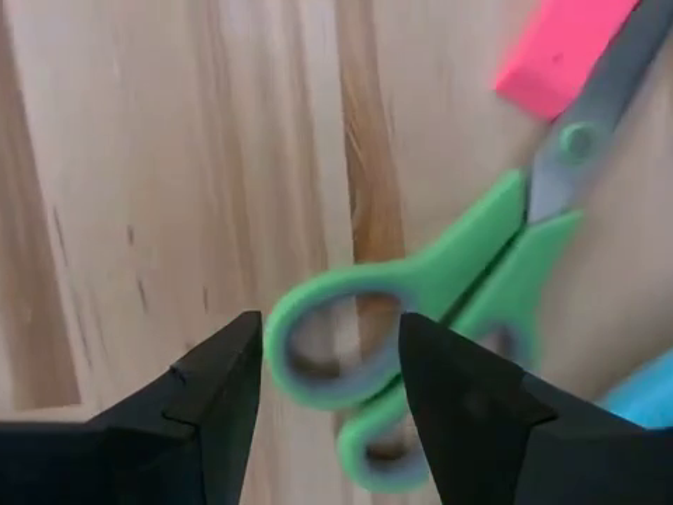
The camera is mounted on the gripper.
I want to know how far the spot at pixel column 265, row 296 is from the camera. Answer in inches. The camera is 5.4 inches from the spot at pixel column 265, row 296.
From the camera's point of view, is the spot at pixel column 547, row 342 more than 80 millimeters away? yes
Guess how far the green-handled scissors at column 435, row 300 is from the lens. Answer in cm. Somewhere near 13.6 centimeters.
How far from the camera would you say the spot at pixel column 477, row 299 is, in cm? The depth is 13.5 centimeters.
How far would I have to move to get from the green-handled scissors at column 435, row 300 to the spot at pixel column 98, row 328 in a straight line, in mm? That's roughly 101 millimeters.
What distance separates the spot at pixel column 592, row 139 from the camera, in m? Depth: 0.132 meters.
